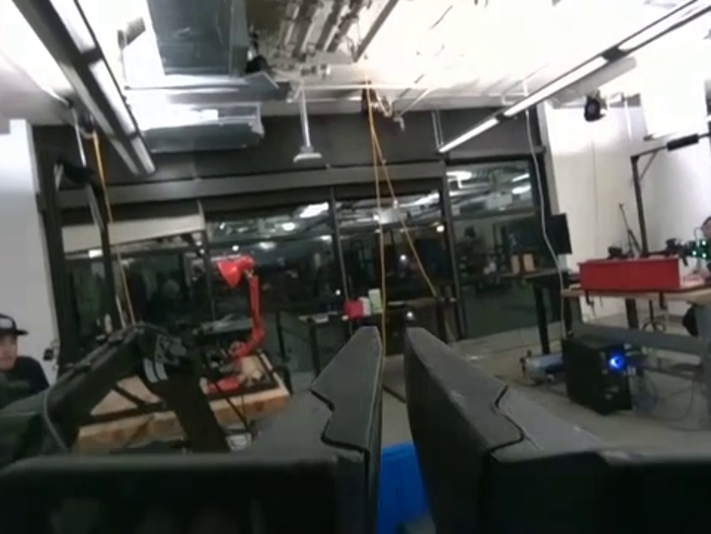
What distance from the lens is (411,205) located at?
504.0 centimetres

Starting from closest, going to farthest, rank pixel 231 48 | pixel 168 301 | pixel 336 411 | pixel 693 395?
pixel 336 411 → pixel 231 48 → pixel 693 395 → pixel 168 301

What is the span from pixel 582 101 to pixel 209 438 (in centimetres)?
557.8

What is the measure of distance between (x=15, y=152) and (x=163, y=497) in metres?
4.424

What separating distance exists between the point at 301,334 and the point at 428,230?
5.529 ft

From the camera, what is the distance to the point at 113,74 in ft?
7.602

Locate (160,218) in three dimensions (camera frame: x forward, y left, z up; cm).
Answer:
(460.9, 186.0, 46.1)

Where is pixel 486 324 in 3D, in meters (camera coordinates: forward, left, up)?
(5.081, -1.376, -0.597)

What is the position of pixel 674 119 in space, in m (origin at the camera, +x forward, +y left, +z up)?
(4.687, -3.131, 1.445)

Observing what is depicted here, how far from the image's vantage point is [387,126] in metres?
5.079

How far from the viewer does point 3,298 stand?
339.0 centimetres

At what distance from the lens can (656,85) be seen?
4.771 meters

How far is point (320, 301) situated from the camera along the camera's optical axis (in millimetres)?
4800

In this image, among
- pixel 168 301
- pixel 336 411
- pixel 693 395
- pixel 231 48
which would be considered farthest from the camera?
pixel 168 301

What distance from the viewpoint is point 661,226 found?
390.6 cm

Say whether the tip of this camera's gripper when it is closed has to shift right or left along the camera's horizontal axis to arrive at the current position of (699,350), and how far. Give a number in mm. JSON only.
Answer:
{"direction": "right", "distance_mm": 2056}

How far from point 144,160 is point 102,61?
1485 millimetres

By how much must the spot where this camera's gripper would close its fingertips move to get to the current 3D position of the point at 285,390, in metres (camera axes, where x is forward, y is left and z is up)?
(1.732, 0.277, -0.452)

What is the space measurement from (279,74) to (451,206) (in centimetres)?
236.8

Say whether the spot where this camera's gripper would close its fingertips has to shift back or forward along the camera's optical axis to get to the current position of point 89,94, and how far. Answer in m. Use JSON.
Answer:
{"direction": "forward", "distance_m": 2.229}

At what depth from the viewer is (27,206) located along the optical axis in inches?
138.90

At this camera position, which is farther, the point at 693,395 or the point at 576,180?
the point at 576,180

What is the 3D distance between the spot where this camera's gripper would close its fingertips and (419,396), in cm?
2.2

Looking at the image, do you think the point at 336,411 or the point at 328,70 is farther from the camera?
the point at 328,70

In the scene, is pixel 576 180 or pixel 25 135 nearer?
pixel 25 135

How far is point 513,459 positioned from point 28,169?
4.355 meters

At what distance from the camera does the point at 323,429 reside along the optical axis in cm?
6.3
